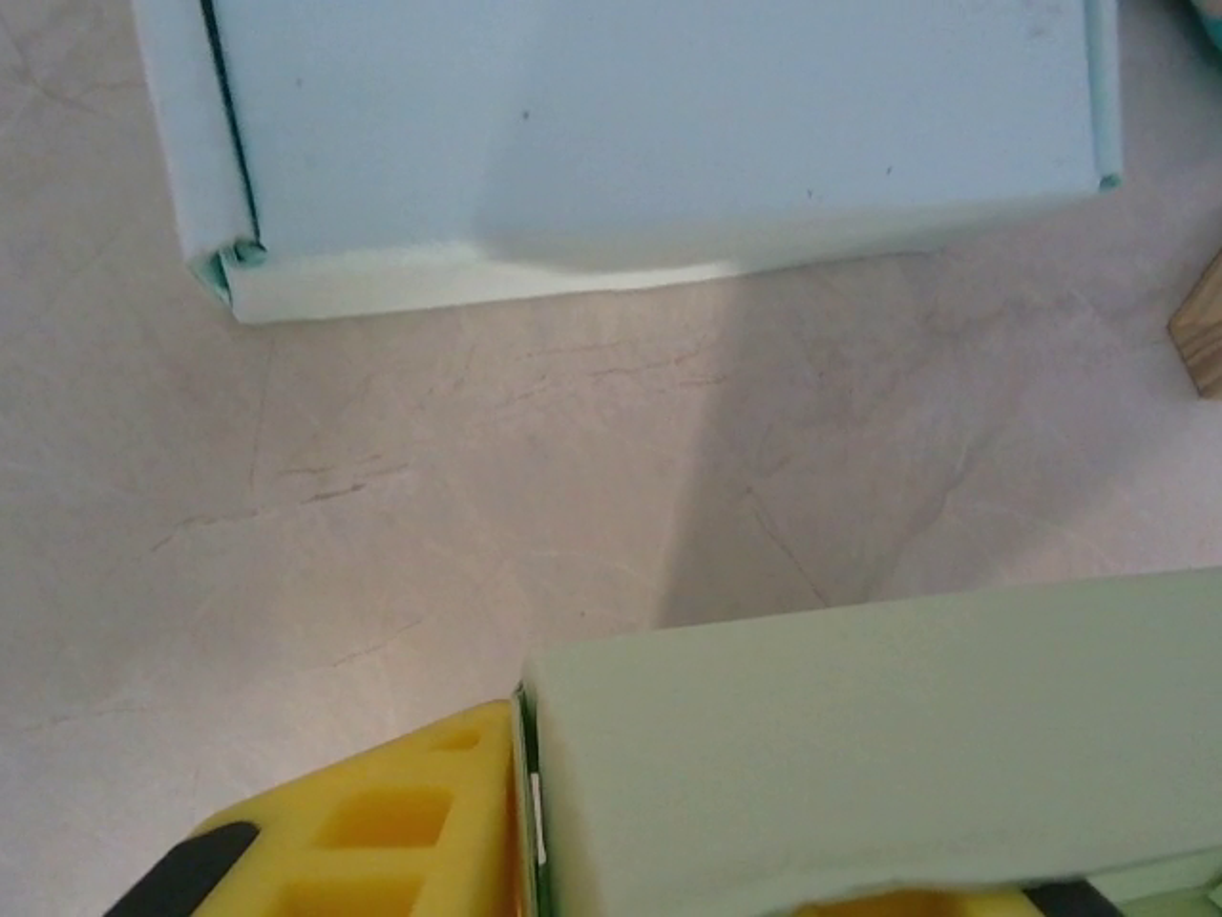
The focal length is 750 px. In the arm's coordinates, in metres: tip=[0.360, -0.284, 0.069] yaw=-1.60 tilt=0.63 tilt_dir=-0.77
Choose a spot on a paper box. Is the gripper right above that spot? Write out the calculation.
Paper box: at (375, 153)
Spot straight below the gripper: (490, 658)
Offset right in the image: about -0.027 m
Offset up in the image: about 0.069 m
Image right, in the arm's axes = (cos(yaw), sin(yaw)) = (cos(-1.60), sin(-1.60)) = (-0.029, -1.000)
Image up, in the arm's axes = (-sin(yaw), cos(yaw)) = (1.000, -0.029)
Move = offset right * image right + offset up * image up = -0.027 * (-0.029, -1.000) + 0.069 * (1.000, -0.029) = (0.070, 0.025) m
Target = tip + move = (0.360, -0.284) + (0.070, 0.025) = (0.430, -0.259) m
Distance to move = sqrt(0.070^2 + 0.025^2) = 0.074 m
Lined up (within 0.02 m)? 0.074 >= 0.02, so no
